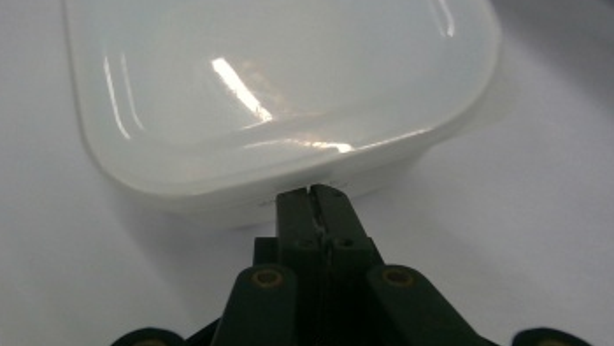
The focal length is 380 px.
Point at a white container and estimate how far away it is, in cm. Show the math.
Location: (320, 90)
Edges: (79, 104), (474, 104)
Size in pixels = 474 − 79 = 395 px
Physical size ≈ 17.1 cm
Distance from the camera = focal length × physical size ÷ size in pixels = 380 × 17.1 ÷ 395 = 16.5 cm
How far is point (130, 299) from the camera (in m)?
0.150
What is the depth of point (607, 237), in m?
0.140
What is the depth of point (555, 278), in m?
0.138
